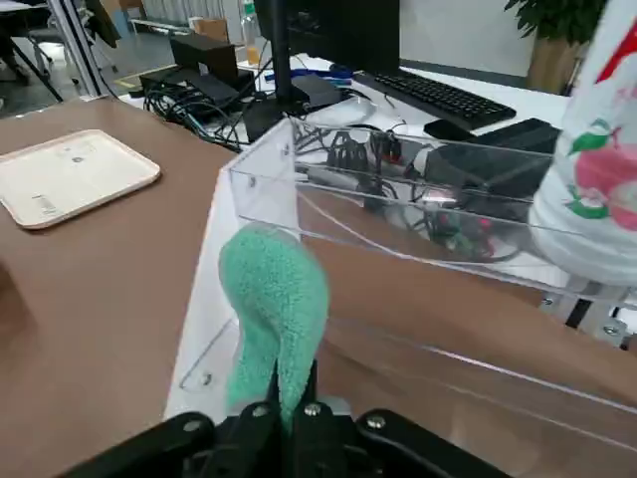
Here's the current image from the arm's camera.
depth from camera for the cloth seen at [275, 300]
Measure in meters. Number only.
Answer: 0.144
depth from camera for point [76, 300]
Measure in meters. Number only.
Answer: 0.430
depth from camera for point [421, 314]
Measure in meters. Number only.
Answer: 0.398
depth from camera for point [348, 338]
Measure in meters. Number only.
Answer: 0.380
